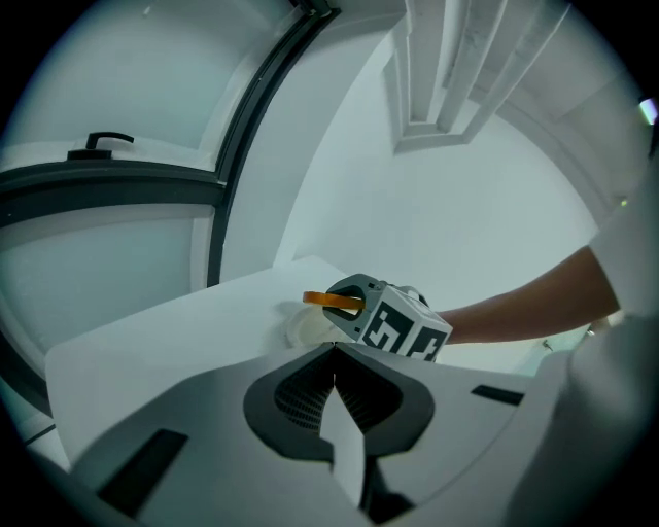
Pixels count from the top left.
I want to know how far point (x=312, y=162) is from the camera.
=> 345 mm
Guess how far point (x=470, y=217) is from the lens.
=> 922 mm
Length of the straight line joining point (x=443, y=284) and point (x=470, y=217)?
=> 568 mm
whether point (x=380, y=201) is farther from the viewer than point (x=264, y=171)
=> yes
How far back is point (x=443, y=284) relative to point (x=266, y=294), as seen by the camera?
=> 755 mm
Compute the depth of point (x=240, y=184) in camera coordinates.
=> 437 mm
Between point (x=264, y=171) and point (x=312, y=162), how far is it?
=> 158 mm
